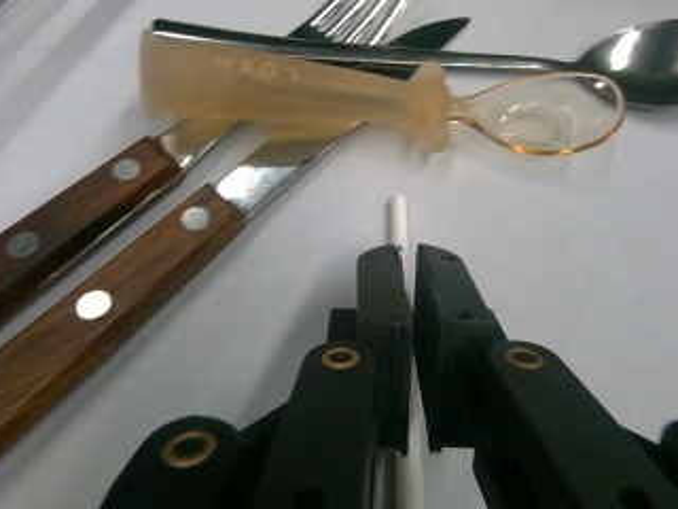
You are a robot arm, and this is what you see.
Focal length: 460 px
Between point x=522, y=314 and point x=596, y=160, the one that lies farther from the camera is point x=596, y=160.
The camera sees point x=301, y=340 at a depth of 10.8 cm.
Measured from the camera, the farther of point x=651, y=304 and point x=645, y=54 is point x=645, y=54.
